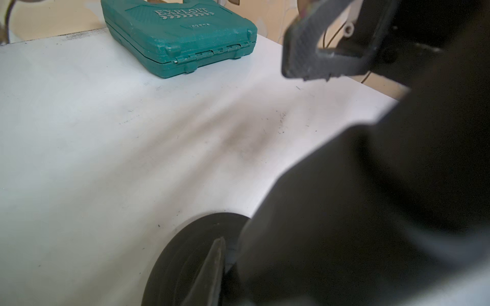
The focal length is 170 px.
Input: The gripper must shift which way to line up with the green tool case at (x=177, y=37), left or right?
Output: left
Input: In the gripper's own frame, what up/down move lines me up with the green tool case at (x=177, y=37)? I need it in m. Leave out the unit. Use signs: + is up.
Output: 0.118
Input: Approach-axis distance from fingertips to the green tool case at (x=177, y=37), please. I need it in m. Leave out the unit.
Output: 0.248
